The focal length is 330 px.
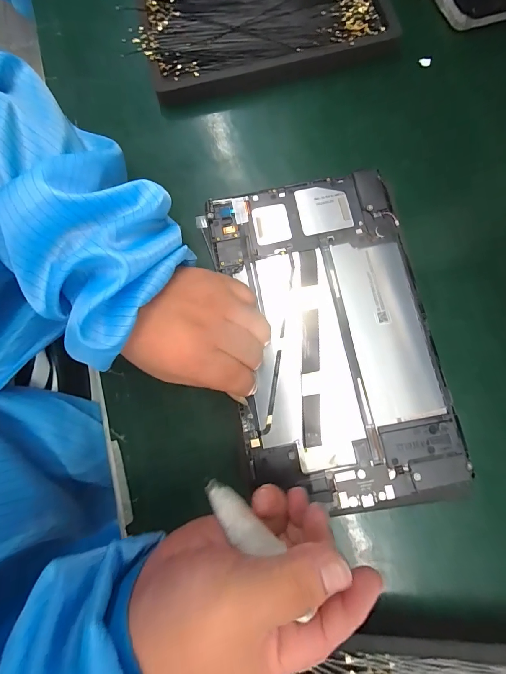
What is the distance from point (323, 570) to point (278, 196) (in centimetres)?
23.9

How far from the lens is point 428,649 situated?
248mm

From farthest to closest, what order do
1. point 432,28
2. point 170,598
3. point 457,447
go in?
point 432,28, point 457,447, point 170,598

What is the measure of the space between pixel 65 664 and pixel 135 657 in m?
0.038

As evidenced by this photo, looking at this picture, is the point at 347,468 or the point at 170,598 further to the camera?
the point at 347,468

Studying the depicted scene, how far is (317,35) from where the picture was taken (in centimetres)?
27.5

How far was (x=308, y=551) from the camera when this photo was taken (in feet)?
0.576

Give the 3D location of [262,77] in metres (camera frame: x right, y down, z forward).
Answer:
(0.010, -0.259, 0.281)

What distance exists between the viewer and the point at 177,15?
281mm

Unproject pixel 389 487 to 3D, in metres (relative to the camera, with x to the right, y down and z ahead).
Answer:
(0.093, 0.093, 0.246)

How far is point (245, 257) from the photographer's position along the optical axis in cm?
26.2

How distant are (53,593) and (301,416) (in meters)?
0.163

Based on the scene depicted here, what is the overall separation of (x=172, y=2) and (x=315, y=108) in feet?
0.597

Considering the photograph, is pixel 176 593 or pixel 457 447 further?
pixel 457 447

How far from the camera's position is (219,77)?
0.907 ft

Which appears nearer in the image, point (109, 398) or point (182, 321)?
point (182, 321)

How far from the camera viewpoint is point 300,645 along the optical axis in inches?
6.95

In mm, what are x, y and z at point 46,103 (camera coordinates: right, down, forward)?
(-137, -160, 200)

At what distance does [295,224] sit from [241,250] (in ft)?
0.165

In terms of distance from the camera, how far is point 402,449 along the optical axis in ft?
0.804

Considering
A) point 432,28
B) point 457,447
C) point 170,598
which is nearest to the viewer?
point 170,598

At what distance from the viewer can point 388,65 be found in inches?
11.05

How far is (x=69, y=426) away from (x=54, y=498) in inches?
1.77
